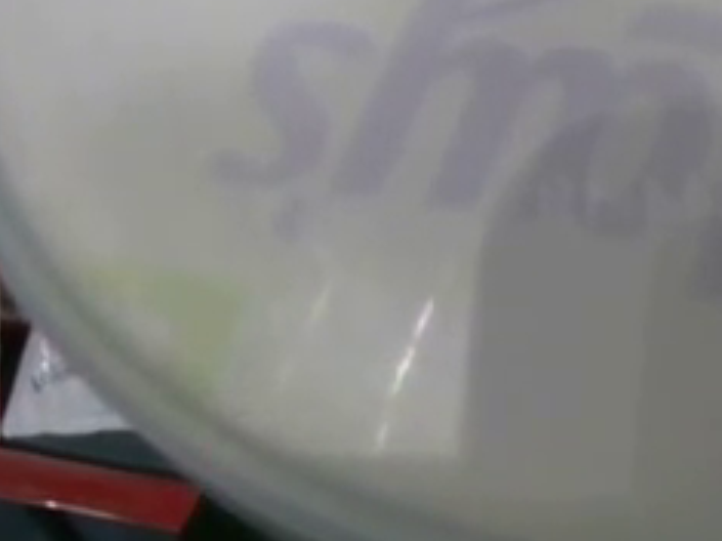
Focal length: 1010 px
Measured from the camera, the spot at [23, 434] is 75.0 centimetres away.
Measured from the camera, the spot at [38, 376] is 76.3 centimetres away.
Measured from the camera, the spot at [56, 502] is 76.7 centimetres away.
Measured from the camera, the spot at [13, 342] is 77.9 centimetres away.
